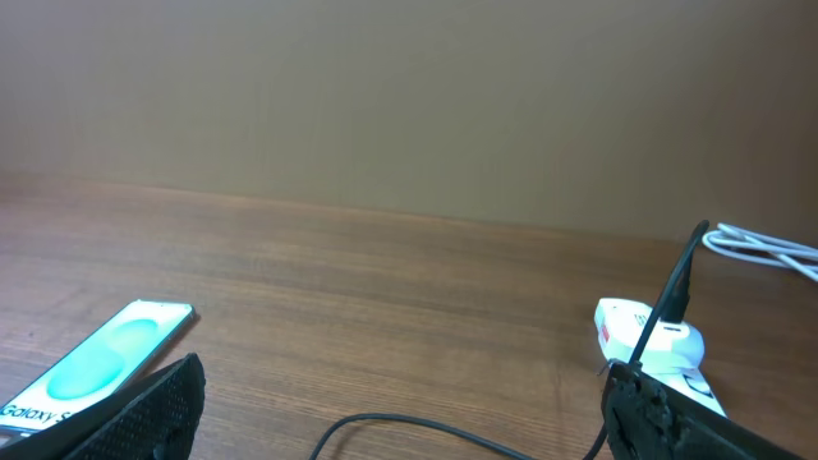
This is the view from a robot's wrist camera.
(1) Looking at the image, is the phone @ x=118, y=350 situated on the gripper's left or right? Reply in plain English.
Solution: Relative to the end effector, the phone @ x=118, y=350 falls on the left.
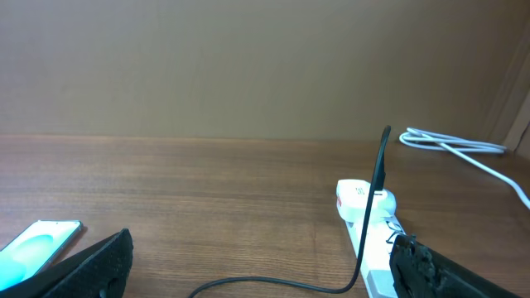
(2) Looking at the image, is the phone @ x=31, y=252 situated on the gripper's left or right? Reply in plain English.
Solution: Relative to the end effector, the phone @ x=31, y=252 falls on the left.
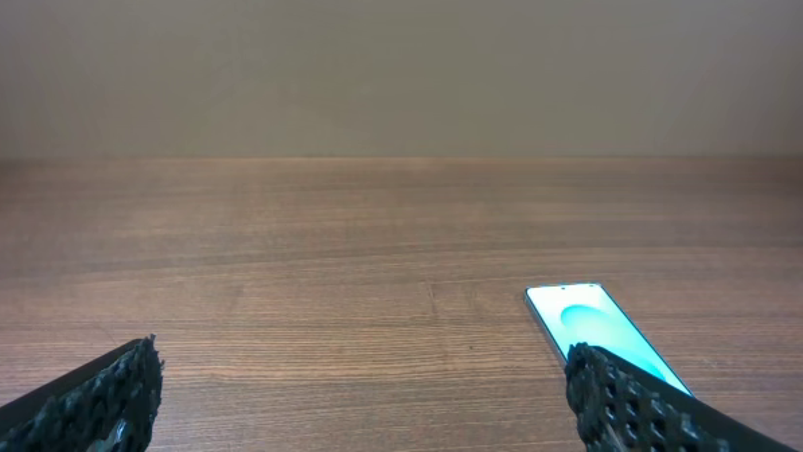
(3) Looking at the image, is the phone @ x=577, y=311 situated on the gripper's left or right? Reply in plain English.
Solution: Relative to the end effector, the phone @ x=577, y=311 falls on the right.
